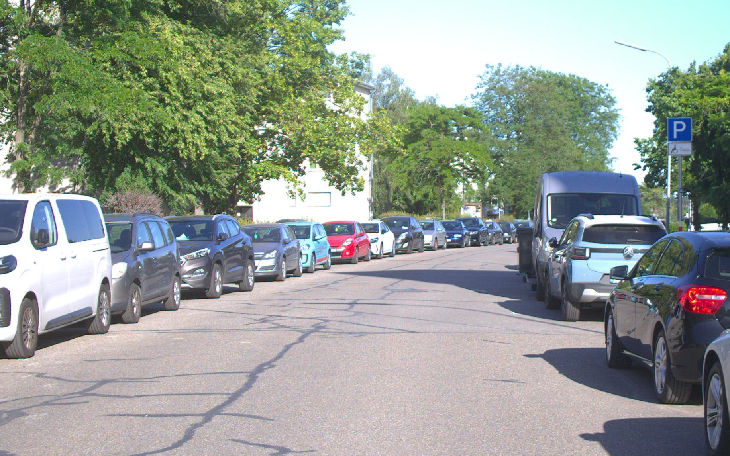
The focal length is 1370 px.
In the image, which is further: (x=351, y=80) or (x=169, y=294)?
(x=351, y=80)

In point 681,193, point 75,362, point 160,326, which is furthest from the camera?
point 681,193

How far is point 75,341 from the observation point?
1713cm

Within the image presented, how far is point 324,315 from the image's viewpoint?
2056 cm

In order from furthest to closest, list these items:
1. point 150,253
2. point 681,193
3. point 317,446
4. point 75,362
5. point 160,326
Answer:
point 681,193
point 150,253
point 160,326
point 75,362
point 317,446

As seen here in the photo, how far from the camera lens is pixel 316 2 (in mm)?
67158

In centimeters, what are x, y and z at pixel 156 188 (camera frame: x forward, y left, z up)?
(5380, 822, 153)

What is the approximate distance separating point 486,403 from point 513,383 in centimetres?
126

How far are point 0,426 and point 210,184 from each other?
47.6 meters

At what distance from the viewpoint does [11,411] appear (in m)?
10.8

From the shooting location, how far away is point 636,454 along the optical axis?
29.0 ft

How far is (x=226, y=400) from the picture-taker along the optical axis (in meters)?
11.1

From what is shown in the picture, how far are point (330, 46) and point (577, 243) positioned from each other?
46.3 metres

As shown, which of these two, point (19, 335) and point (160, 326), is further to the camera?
point (160, 326)

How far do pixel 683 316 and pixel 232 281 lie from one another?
55.2ft

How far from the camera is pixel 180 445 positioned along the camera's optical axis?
9.03 meters

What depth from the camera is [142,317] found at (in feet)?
66.2

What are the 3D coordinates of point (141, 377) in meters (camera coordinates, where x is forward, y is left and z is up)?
(13.00, 2.13, -1.41)

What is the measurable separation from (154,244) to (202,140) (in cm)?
3263

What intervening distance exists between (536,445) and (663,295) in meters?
2.26

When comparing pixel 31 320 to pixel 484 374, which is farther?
pixel 31 320

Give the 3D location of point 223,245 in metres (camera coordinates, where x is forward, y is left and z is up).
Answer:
(26.39, 2.74, -0.34)

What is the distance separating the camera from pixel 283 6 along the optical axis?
215ft
